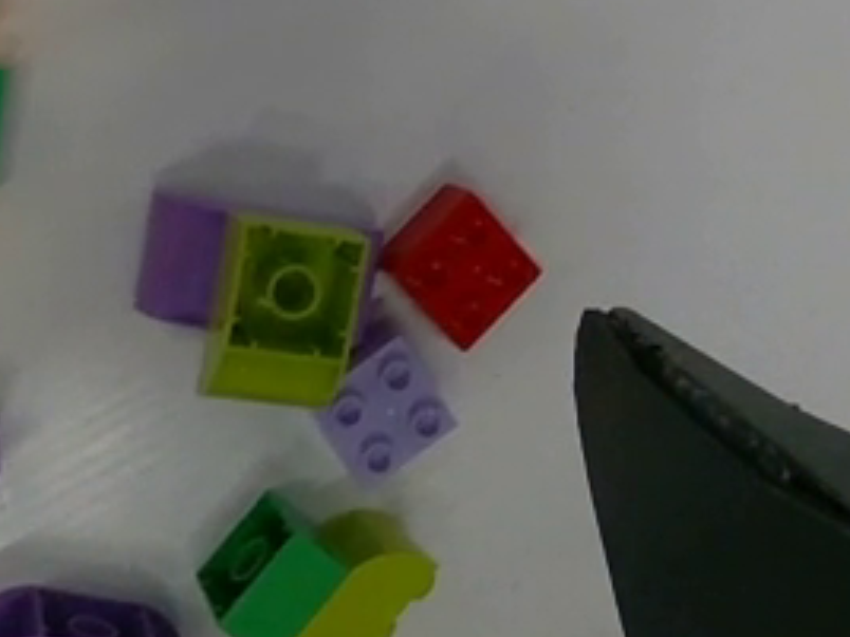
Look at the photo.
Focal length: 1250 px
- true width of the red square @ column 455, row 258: 4 centimetres
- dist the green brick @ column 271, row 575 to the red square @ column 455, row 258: 9 centimetres
